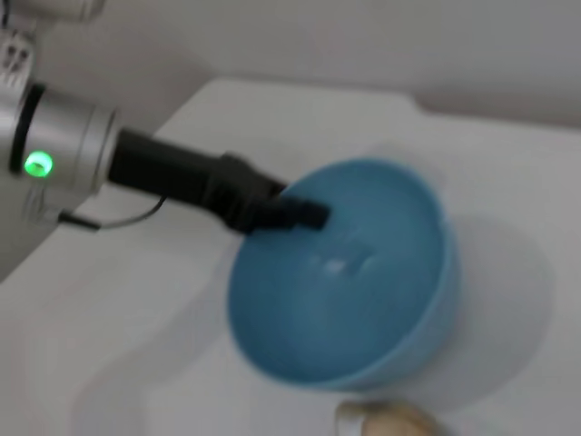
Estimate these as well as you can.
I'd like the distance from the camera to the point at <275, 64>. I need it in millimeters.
648 mm.
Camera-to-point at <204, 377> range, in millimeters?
455 mm.
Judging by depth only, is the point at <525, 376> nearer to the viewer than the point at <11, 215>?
Yes.
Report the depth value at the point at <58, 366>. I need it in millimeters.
547 mm.
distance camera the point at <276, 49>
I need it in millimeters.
622 mm.
